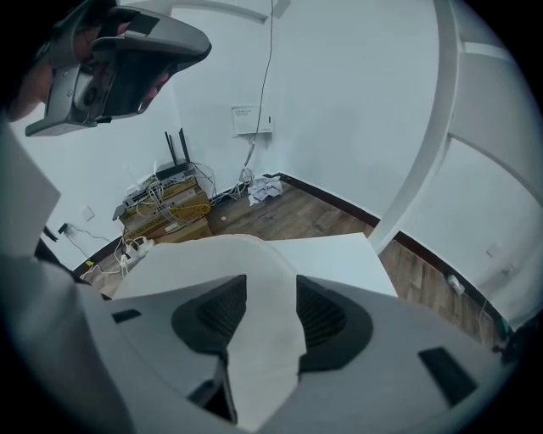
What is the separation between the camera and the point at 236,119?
73.2 cm

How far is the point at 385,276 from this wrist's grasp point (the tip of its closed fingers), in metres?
0.175

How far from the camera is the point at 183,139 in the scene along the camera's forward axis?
1.833 ft

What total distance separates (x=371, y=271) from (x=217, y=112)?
3.348ft

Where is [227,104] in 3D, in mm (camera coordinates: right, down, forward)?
(-286, -732, 647)

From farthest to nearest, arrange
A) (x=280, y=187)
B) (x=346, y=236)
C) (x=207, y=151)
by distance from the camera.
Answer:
(x=280, y=187) > (x=207, y=151) > (x=346, y=236)

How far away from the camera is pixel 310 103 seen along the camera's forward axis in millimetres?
656

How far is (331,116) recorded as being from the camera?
619 mm

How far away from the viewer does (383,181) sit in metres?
0.586

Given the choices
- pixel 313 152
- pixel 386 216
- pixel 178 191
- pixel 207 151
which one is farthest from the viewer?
pixel 313 152

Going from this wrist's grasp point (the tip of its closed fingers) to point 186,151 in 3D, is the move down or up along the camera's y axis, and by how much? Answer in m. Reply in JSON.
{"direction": "up", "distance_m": 0.427}

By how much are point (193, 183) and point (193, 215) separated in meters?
0.189

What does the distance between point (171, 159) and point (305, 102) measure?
3.162 feet

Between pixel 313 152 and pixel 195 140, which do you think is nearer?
pixel 195 140

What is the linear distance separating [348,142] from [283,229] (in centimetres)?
66.5

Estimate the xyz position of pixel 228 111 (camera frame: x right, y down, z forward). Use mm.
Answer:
(-286, -700, 679)

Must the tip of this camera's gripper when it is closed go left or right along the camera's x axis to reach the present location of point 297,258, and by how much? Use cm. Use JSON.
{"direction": "right", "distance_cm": 4.2}

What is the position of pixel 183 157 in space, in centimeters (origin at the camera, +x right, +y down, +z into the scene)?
(-57.7, -39.2, 69.4)

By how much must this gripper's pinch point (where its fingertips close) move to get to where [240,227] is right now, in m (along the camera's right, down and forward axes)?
(-0.192, 0.014, 0.689)

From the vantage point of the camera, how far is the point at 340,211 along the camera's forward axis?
88.6cm

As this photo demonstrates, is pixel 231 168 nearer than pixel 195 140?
No

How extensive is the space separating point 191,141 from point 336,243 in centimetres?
92.8

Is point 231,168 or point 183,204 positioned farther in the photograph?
point 231,168

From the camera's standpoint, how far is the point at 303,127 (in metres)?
0.795

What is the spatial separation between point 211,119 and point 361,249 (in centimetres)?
97.7

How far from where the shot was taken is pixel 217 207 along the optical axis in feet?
3.092

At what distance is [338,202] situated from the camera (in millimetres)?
882
